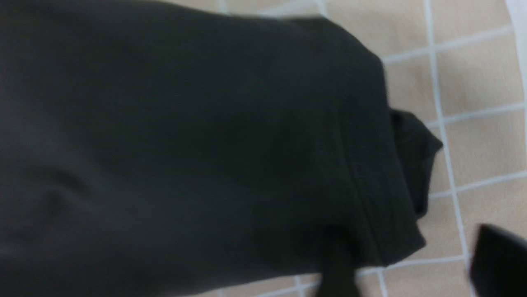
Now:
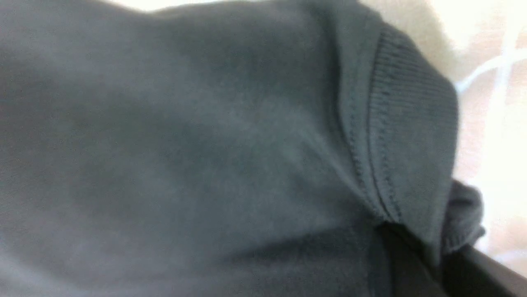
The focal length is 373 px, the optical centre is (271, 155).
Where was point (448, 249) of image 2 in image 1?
on the gripper
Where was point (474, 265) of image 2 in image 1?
on the gripper
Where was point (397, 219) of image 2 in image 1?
moved
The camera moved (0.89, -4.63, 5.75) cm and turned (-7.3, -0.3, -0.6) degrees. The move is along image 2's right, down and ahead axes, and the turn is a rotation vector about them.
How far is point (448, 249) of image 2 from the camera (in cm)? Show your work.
Match in image 1: it moves with the camera, so can't triangulate
Depth by eye ≈ 9.4 cm
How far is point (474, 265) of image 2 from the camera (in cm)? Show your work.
Match in image 1: it moves with the camera, so can't triangulate
Depth by eye ≈ 8.7 cm
